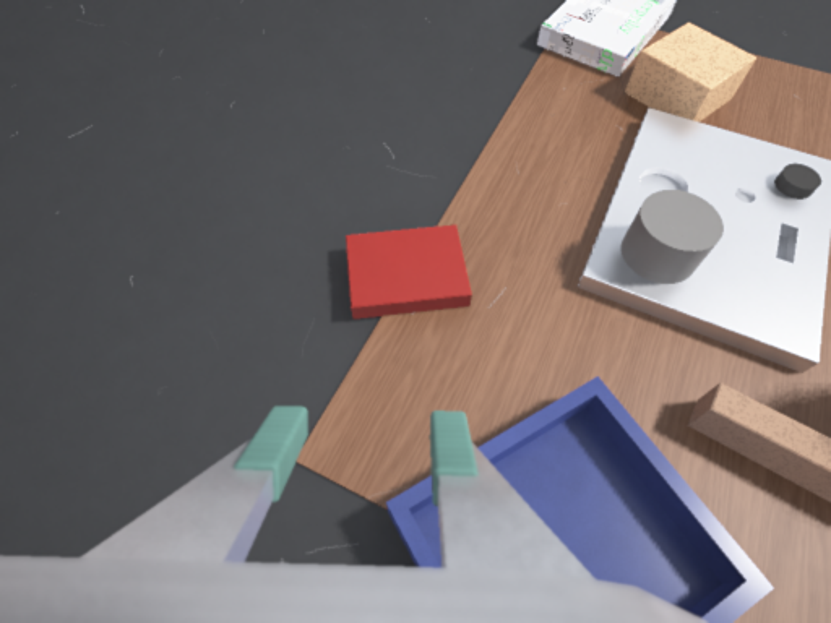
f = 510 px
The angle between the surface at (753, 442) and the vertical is 1 degree.
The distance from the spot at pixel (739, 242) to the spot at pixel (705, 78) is 14.3 cm.
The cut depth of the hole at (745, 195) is 0.4 cm.
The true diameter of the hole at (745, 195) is 1.4 cm.
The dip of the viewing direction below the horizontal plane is 59 degrees.
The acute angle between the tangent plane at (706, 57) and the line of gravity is 90 degrees.
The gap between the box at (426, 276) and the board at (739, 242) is 7.3 cm.
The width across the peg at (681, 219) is 4.8 cm.
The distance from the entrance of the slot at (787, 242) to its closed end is 1.1 cm.
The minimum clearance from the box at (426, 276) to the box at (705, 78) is 22.2 cm.
